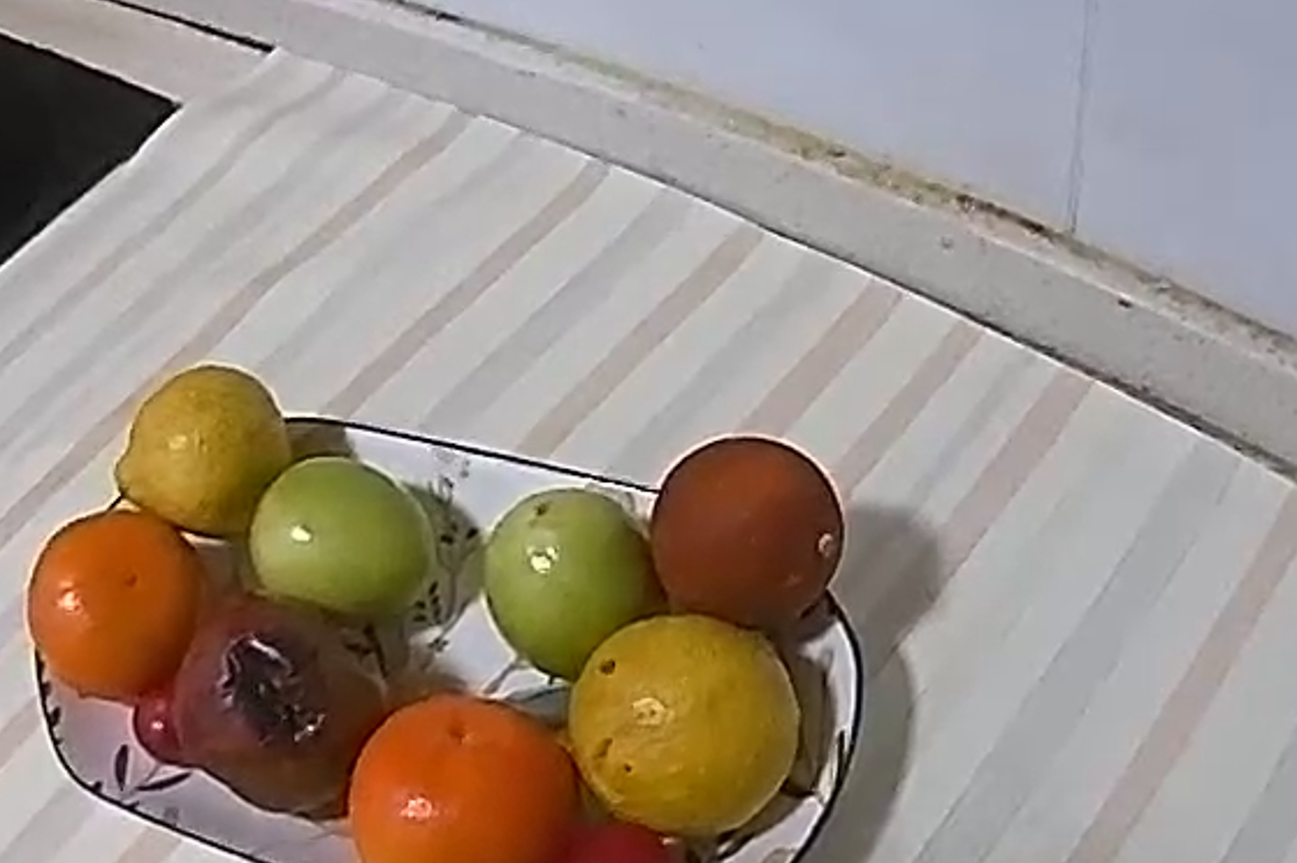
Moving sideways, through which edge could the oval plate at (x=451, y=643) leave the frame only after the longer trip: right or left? right
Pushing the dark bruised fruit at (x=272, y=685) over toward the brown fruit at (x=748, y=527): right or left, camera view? right
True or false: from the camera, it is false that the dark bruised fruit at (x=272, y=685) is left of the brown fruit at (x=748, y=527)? false
